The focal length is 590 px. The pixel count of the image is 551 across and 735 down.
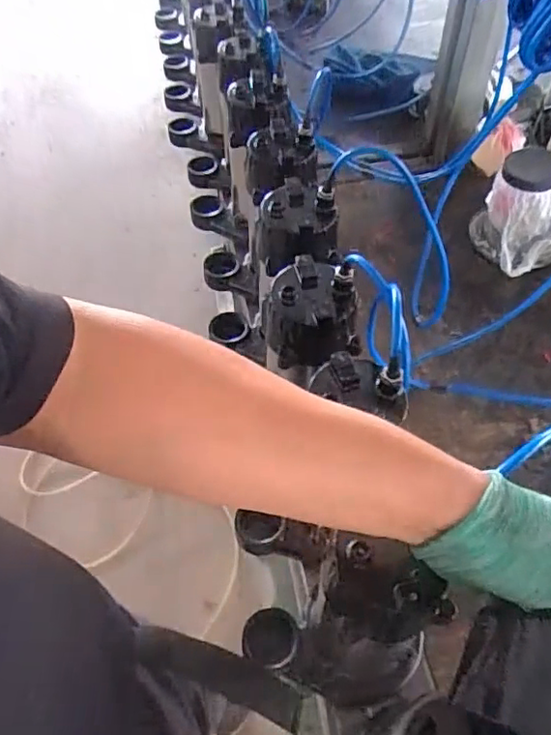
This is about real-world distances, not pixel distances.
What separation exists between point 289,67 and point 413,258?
596 millimetres

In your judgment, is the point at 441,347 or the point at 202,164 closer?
the point at 441,347

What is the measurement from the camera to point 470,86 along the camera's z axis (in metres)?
1.00

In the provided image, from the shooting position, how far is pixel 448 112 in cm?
105.2

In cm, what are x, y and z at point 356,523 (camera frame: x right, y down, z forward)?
(4.8, 9.1, 35.2)

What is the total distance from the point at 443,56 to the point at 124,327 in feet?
3.02

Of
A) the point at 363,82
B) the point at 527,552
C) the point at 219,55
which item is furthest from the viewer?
the point at 363,82

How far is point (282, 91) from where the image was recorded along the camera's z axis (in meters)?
0.81

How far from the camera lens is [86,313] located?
340mm

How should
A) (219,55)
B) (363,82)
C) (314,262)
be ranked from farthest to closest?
(363,82), (219,55), (314,262)

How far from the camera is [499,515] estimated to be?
321 millimetres

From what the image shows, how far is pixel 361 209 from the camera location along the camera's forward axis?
106.5cm

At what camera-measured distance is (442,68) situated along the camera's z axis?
99.9 cm

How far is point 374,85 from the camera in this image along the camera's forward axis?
126.8 centimetres

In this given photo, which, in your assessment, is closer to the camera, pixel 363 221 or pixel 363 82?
pixel 363 221

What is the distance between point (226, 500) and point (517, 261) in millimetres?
713

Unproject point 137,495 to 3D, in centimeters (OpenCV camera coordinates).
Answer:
(-36.4, 33.6, 159.6)

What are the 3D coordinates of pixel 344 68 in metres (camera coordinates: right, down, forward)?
(0.152, -0.655, 1.263)

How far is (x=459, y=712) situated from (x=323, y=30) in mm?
1562

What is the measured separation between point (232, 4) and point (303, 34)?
2.242 ft

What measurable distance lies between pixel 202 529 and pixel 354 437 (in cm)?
125.6

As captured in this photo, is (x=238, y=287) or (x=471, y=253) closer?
(x=238, y=287)

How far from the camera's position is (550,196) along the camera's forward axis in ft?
2.79
